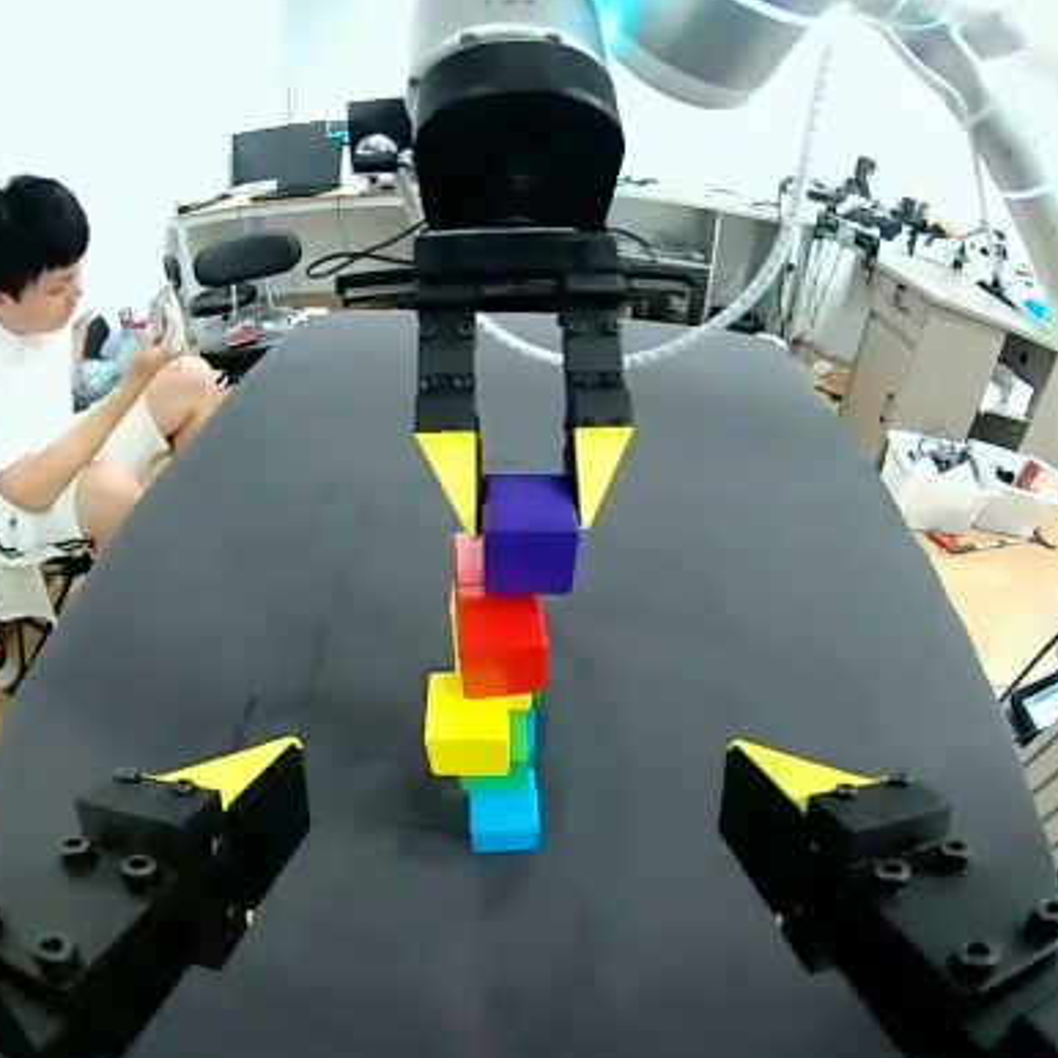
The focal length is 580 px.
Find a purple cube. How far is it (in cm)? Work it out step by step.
Position in the image: (530, 511)
Opposite edges: (531, 475), (531, 593)
Apparent size = 593 - 475 = 118 px
Real size ≈ 4.1 cm
Depth = focal length × real size / apparent size = 580 × 4.1 / 118 = 20.2 cm
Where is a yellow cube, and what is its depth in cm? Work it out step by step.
Position in the image: (464, 730)
Opposite edges: (427, 719), (509, 741)
Apparent size = √((509 - 427)² + (741 - 719)²) = 85 px
Real size ≈ 3.1 cm
Depth = focal length × real size / apparent size = 580 × 3.1 / 85 = 21.2 cm
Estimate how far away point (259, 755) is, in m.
0.095
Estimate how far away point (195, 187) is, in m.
2.271
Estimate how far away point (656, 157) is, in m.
2.346
